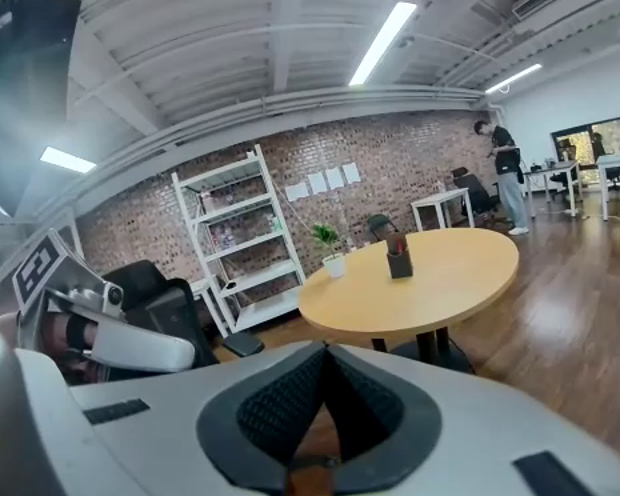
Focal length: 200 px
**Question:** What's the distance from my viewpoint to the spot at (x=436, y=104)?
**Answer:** About 116.2 in.

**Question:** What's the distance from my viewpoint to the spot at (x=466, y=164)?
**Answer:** About 124.1 in.

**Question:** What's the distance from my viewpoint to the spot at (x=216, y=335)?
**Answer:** About 93.5 in.

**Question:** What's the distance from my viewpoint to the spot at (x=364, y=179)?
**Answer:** About 110.7 in.

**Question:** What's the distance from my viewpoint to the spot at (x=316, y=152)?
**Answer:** About 105.0 in.

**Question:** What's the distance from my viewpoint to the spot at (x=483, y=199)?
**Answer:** About 95.3 in.

